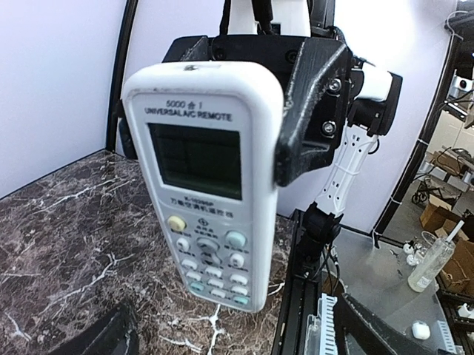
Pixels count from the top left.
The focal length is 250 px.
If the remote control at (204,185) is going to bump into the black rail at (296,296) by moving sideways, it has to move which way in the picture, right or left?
Right.
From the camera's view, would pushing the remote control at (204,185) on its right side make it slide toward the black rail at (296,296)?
No.
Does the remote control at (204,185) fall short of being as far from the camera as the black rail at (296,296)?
Yes.
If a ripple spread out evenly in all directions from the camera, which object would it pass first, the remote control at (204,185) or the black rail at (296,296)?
The remote control.
